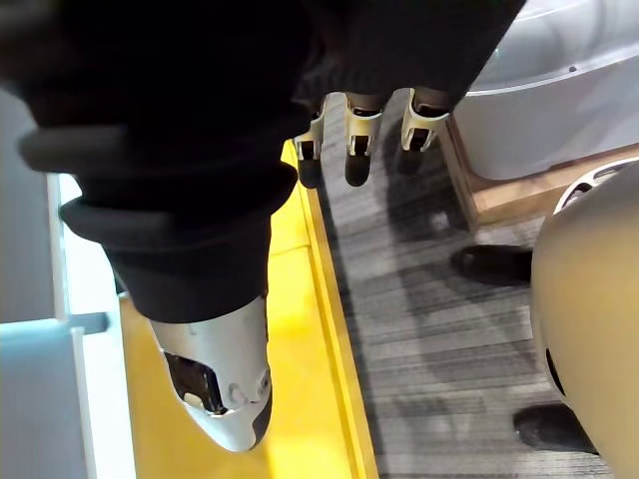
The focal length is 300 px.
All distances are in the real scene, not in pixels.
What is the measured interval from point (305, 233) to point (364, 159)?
27.4 cm

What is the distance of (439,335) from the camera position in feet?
1.828

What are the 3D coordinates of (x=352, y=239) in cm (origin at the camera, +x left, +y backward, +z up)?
(-8.9, -64.5, 2.0)

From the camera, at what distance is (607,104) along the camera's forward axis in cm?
23.4

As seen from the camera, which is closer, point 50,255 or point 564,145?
point 564,145

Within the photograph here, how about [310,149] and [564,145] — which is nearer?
[310,149]

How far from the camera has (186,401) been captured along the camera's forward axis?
0.074m

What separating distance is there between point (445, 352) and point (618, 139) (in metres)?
0.395

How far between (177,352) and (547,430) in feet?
2.055

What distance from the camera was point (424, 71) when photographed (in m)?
0.077

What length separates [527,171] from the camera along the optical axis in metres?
0.351

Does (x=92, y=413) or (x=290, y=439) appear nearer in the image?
(x=290, y=439)

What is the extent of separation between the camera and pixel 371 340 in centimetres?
60.6

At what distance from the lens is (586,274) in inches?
5.56

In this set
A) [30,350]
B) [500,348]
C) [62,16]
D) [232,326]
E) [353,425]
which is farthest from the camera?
[30,350]

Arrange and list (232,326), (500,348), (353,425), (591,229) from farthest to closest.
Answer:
(500,348), (353,425), (591,229), (232,326)

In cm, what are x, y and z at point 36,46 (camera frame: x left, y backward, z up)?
(3.3, -3.6, 2.5)

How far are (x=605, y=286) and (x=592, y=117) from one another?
209 millimetres

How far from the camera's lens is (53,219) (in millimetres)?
862

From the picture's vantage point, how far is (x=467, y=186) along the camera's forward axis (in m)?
0.398

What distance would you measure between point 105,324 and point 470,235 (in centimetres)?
99.8

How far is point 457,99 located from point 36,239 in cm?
105.0

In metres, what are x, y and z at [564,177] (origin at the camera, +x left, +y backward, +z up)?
(-0.291, -0.348, 0.082)
